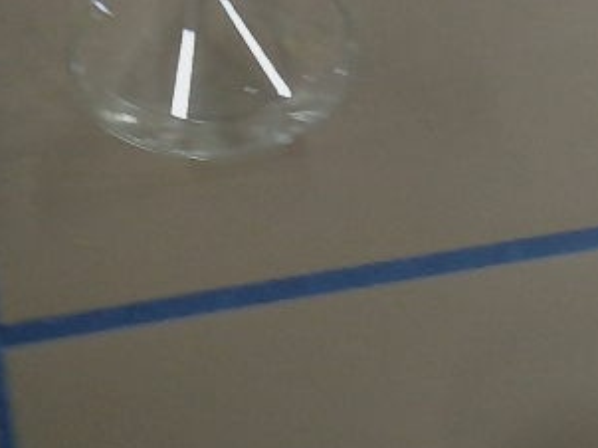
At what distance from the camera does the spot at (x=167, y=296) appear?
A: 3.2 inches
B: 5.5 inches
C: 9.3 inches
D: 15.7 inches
D
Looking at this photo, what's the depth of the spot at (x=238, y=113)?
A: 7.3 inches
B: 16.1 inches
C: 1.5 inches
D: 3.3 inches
B
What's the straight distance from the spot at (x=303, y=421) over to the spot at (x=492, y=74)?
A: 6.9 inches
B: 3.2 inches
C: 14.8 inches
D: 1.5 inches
A
